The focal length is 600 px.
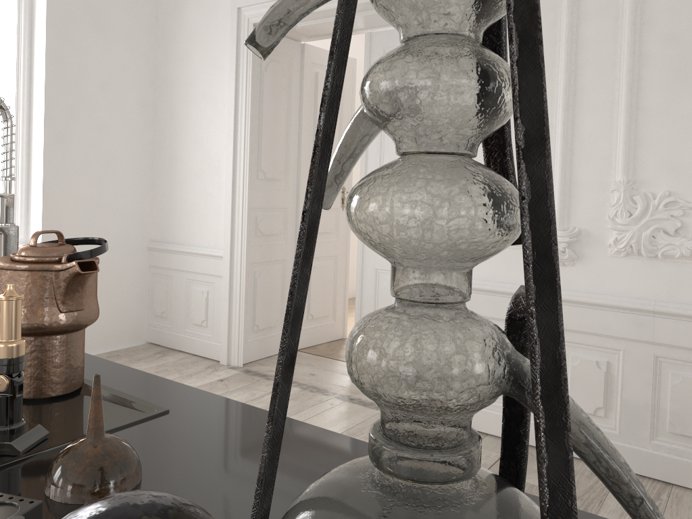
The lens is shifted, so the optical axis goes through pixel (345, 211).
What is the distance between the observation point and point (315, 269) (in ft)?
15.9

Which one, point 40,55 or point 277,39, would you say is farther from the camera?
point 40,55

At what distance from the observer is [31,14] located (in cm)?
412

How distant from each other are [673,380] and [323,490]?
2.80 metres

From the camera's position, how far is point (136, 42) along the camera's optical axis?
4.61 metres

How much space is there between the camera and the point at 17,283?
3.20 feet

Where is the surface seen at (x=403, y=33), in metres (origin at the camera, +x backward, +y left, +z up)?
(-0.35, -0.03, 0.10)

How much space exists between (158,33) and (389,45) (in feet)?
6.22

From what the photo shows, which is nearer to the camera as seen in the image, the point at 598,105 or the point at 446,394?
the point at 446,394

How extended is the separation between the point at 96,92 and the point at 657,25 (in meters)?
3.62

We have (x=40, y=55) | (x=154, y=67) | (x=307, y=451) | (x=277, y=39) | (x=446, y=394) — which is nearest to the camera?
(x=446, y=394)

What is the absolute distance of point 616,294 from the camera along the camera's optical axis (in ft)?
9.25

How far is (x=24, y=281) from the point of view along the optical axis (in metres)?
0.98

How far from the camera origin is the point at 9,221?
4.46 ft

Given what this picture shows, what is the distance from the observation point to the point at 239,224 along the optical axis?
4.22 meters

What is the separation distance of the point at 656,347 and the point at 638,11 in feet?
5.06

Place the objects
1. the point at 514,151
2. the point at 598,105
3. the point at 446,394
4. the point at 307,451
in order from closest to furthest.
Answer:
the point at 446,394 < the point at 307,451 < the point at 598,105 < the point at 514,151

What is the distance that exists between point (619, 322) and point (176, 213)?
3210mm

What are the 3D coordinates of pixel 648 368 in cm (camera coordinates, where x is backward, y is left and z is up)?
(-273, -138, -72)

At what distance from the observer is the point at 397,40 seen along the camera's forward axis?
4143 mm

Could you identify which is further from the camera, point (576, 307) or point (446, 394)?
point (576, 307)

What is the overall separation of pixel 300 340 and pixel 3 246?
3.56 m

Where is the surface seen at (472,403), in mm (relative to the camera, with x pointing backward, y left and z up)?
(-322, -68, -104)
